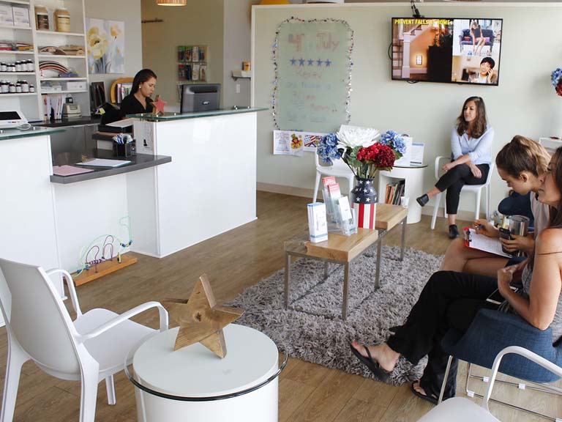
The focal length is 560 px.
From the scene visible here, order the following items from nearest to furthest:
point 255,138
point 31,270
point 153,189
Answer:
point 31,270
point 153,189
point 255,138

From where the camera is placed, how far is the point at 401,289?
3.79 meters

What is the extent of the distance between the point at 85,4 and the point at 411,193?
170 inches

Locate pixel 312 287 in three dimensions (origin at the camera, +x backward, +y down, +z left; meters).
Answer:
(-3.82, 0.52, -0.21)

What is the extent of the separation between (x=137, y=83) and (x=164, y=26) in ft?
12.5

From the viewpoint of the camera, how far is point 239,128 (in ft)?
16.6

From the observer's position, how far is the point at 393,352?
2.54 m

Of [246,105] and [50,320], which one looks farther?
[246,105]

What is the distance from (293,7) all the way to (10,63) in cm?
301

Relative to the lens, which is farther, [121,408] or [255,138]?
[255,138]

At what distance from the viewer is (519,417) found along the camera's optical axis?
8.12 feet

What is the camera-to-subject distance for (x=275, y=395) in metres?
1.83

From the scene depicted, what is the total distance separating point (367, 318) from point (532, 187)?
1.24m

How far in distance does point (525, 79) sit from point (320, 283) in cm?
304

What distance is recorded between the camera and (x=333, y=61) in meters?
6.05

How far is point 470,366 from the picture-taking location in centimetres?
286

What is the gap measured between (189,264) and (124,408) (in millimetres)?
1843

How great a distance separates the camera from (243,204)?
5301 millimetres

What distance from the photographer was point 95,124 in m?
6.37

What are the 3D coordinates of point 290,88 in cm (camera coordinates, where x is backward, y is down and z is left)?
(-634, -139, -11)

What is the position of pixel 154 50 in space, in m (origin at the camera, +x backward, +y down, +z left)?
(-8.74, -2.50, 1.98)

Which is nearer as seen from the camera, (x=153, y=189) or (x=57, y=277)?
(x=57, y=277)

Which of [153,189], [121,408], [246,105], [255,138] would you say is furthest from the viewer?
[246,105]
